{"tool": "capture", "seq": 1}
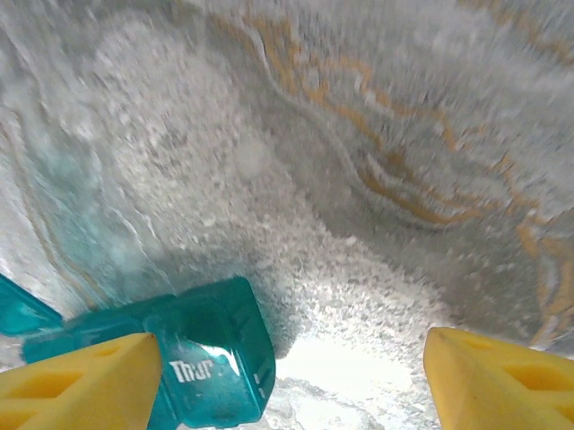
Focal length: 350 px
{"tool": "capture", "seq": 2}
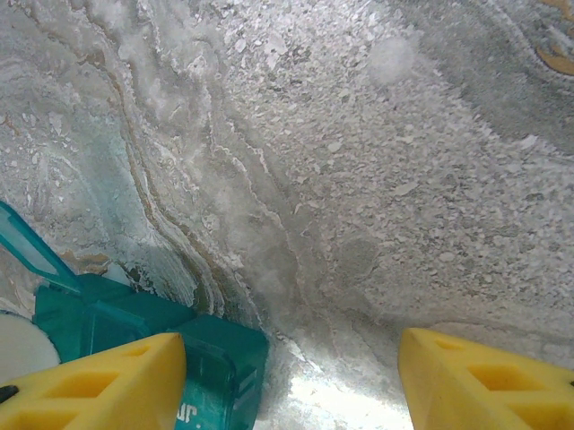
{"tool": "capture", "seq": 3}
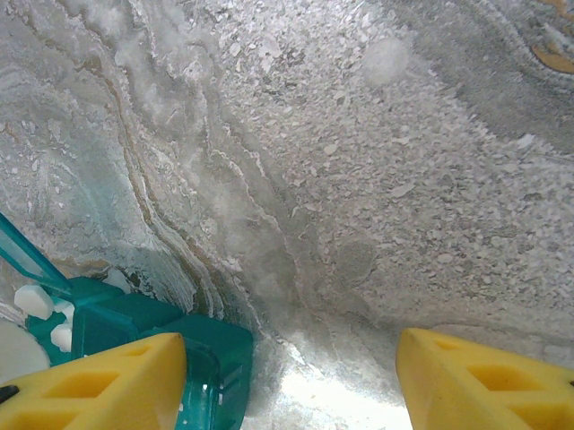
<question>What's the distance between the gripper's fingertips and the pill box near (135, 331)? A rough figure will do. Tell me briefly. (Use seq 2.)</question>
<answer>approx 5 centimetres</answer>
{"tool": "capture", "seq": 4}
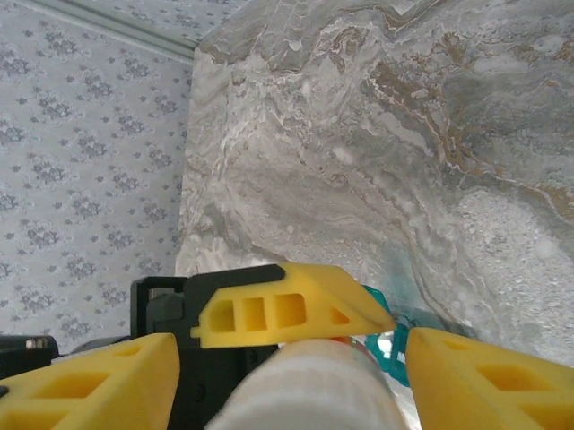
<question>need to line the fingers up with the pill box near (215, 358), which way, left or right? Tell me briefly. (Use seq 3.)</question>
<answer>Left, I think.</answer>
